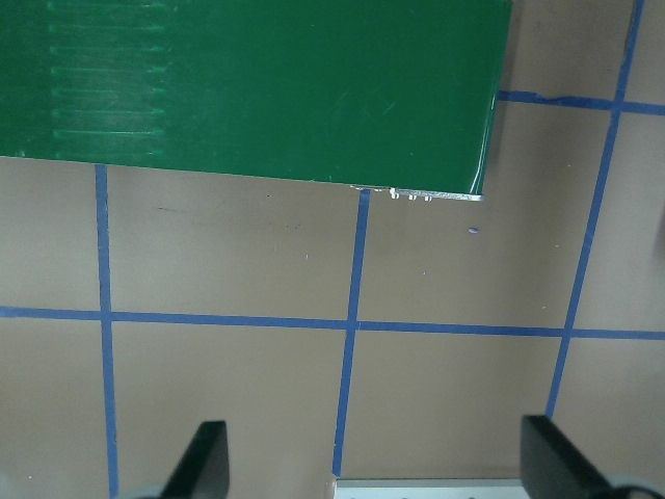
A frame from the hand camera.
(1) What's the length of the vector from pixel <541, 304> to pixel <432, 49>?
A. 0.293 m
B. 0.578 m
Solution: A
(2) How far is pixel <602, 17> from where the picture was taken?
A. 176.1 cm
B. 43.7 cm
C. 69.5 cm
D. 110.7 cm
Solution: B
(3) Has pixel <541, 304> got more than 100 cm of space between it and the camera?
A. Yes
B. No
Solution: B
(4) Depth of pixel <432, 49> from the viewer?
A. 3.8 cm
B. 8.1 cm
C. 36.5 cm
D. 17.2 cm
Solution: C
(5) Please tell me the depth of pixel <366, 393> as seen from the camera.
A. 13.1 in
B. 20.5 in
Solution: B
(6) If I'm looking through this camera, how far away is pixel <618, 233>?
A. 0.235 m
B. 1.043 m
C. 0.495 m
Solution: C
